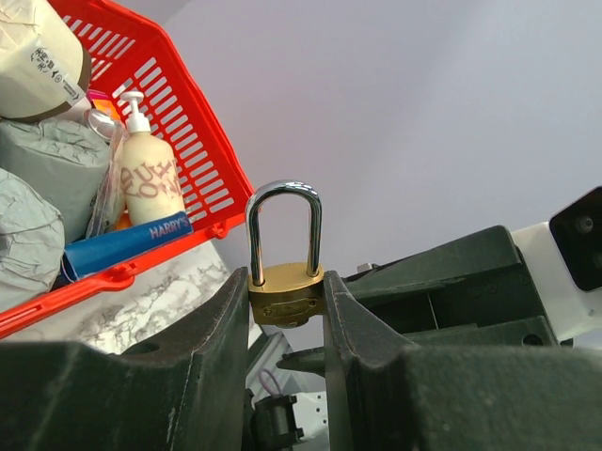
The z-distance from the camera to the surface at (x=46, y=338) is 447 mm.
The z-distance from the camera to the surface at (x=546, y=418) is 30 mm.
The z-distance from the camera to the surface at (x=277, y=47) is 751 mm.
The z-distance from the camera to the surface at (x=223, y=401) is 79 mm.
